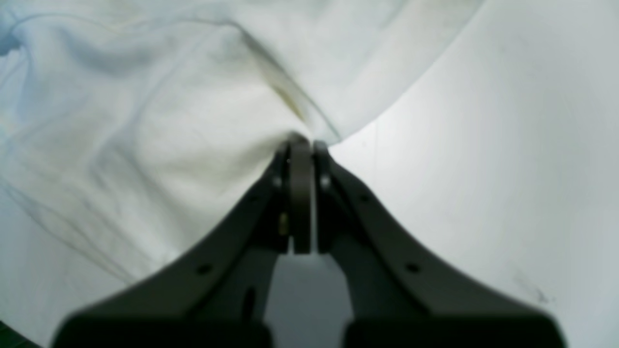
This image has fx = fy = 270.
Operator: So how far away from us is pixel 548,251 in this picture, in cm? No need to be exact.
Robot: 12 centimetres
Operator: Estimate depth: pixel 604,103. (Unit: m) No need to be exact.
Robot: 0.11 metres
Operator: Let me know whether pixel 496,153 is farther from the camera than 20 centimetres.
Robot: no
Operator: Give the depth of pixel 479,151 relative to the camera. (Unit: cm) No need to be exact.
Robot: 12 centimetres
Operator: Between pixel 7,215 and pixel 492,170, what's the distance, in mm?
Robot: 228 millimetres
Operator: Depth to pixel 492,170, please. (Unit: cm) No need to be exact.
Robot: 12 centimetres
